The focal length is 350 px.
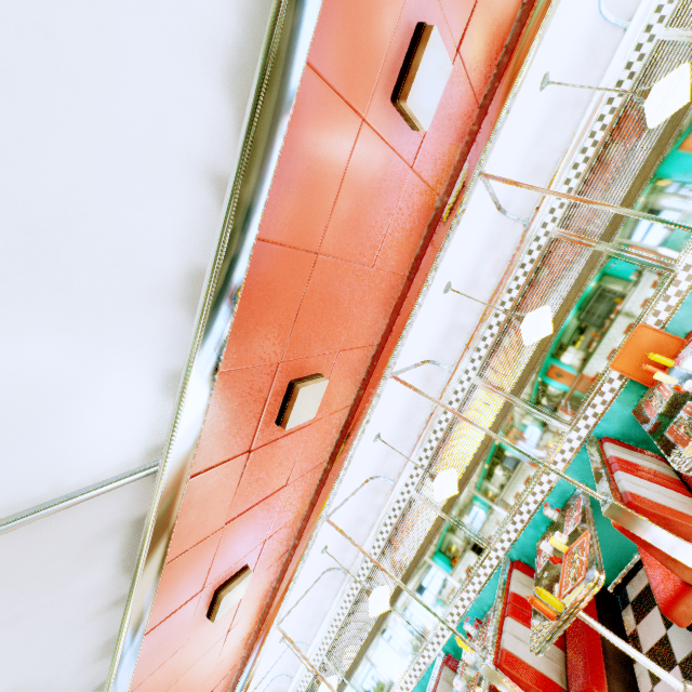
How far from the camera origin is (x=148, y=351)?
1.19 m

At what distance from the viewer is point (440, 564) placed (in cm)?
515

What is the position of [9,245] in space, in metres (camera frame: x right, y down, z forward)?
(-0.76, -0.22, 0.78)

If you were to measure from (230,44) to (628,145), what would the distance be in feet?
14.5

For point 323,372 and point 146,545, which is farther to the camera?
point 323,372

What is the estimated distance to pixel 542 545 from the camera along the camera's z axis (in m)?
3.81

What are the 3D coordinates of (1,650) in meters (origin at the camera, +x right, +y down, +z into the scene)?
(-1.27, 1.12, 1.28)

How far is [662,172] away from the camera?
140 inches

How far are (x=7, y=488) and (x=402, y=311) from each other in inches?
102

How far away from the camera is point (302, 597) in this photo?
5.22m

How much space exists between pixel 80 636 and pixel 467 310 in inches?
173

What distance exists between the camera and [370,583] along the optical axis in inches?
229

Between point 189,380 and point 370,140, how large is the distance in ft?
4.80

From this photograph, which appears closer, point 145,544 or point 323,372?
point 145,544

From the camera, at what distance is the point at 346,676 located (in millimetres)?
6168

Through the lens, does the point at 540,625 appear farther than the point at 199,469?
Yes

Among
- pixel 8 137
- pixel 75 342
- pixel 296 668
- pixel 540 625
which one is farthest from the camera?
pixel 296 668

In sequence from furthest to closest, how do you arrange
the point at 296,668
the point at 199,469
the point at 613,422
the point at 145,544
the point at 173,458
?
the point at 296,668 > the point at 613,422 > the point at 199,469 > the point at 145,544 > the point at 173,458

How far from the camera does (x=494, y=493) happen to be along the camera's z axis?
4.67m

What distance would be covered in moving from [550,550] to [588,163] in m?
4.26

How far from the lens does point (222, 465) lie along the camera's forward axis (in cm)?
208

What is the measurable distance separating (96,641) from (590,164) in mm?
5622

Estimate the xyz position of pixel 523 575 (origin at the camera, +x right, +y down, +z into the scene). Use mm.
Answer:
(2207, 2851, 4293)
